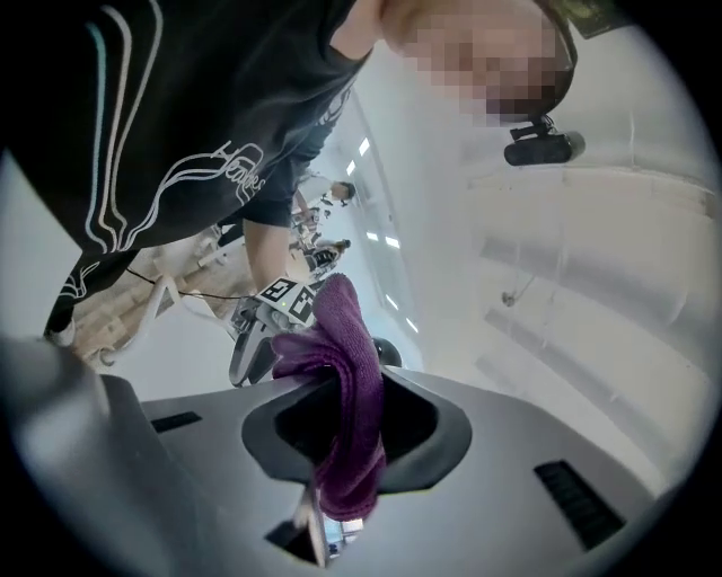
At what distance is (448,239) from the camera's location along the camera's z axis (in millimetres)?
2579

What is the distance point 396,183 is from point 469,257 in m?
1.858

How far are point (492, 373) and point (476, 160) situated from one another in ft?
15.101

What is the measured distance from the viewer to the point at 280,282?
281 mm

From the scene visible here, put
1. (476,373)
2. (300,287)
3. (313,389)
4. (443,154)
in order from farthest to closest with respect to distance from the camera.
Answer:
(476,373) → (443,154) → (300,287) → (313,389)

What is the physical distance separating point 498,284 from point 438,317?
131.3cm

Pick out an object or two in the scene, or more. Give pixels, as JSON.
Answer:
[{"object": "cloth", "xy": [343, 394]}]

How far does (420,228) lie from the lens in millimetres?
2434

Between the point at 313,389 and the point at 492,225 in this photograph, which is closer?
the point at 313,389

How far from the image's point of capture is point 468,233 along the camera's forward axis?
258.3 centimetres

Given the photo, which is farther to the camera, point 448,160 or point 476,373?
point 476,373

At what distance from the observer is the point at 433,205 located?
2.324m

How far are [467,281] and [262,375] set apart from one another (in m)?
3.528

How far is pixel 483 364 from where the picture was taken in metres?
3.678

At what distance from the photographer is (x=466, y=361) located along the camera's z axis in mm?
4027

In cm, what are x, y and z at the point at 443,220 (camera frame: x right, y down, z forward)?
(129.4, -100.1, 243.7)

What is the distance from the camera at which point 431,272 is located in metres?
2.774

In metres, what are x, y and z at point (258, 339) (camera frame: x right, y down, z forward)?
(-0.152, 0.083, 0.224)
